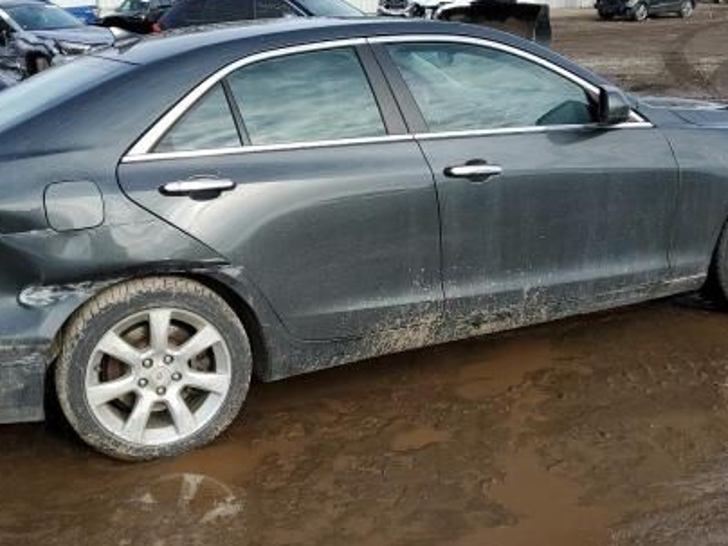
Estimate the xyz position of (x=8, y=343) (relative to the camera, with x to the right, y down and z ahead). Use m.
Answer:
(-1.24, 0.24, 3.27)

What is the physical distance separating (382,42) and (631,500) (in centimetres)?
206

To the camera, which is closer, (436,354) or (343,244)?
(343,244)

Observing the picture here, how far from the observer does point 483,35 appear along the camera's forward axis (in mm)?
4153

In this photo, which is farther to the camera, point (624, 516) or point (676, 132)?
point (676, 132)

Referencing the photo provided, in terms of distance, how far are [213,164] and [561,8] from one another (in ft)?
166

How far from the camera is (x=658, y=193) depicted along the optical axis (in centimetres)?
437

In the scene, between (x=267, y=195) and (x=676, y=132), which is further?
(x=676, y=132)

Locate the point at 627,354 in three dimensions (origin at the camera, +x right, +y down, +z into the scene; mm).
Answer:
(1240, 381, 4458)

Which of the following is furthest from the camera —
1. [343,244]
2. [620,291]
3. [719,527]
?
[620,291]

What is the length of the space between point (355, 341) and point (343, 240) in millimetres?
429

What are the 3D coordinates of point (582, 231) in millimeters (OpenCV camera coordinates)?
(975, -185, 4220)

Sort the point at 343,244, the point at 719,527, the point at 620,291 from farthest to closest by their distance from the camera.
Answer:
the point at 620,291 → the point at 343,244 → the point at 719,527

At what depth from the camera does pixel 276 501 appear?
3.28 metres

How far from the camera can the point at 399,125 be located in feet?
12.7

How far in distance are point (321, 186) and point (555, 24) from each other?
33794mm

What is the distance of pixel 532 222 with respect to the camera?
4090 mm

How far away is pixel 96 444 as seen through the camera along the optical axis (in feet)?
11.3

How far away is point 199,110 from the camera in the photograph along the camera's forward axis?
3569 mm

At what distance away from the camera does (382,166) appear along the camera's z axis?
12.4 feet

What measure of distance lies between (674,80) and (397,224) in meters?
13.4

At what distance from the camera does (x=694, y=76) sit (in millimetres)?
16115

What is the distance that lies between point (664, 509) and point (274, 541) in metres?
1.30
